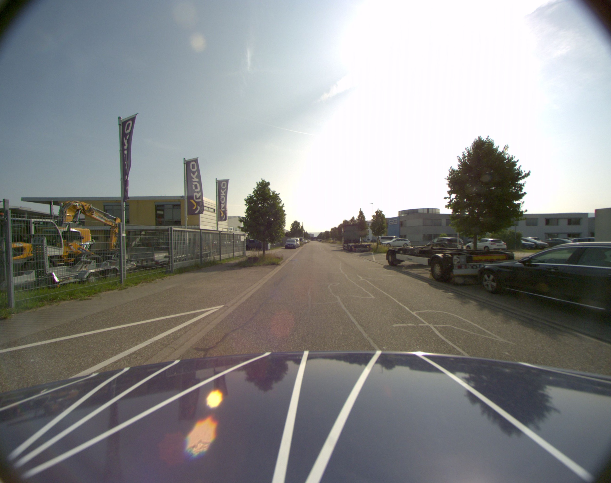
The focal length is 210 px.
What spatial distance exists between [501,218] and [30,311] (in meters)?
15.2

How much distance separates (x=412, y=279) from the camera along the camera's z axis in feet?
31.0

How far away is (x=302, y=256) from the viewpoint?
2146 cm

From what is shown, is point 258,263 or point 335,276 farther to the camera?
point 258,263

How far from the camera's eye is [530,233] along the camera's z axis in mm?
48880

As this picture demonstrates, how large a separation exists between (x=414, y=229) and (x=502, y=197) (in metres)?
42.0

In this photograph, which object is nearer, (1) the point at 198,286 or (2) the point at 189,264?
(1) the point at 198,286

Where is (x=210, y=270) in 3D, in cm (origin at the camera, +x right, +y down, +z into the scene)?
(-527, 145, 1176)

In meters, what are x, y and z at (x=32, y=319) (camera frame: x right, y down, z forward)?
(-5.76, 1.58, 4.51)

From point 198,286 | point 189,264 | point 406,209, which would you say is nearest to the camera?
point 198,286

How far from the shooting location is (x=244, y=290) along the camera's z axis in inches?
288

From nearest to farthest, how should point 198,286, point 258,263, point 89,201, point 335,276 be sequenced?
point 198,286
point 335,276
point 258,263
point 89,201

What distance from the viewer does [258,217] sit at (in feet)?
46.2

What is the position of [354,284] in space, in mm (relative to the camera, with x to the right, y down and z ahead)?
(1800, 1538, 8085)

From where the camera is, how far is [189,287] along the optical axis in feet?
24.9

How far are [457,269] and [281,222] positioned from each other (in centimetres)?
1014

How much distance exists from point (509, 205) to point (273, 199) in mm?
12273

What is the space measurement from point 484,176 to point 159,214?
1578 inches

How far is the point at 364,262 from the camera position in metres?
16.7

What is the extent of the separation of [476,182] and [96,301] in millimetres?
14429

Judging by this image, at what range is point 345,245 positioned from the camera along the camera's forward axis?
102ft

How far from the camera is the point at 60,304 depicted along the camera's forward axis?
522cm

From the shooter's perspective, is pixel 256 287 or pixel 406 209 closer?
pixel 256 287
